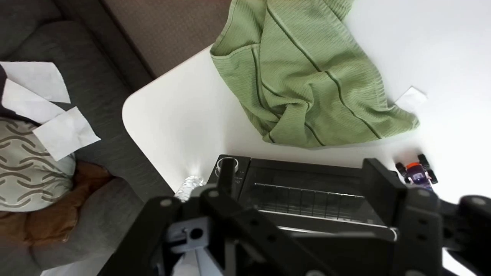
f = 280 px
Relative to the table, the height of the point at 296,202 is 0.11 meters.
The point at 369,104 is 0.03 meters above the table.
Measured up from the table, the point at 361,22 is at 0.00 meters.
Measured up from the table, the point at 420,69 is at 0.00 meters.
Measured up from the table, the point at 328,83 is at 0.03 meters.
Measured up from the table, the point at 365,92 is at 0.03 meters.
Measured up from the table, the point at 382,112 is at 0.02 meters.
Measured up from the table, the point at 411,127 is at 0.02 meters.
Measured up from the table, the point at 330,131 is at 0.02 meters.
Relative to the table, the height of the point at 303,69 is 0.02 meters.
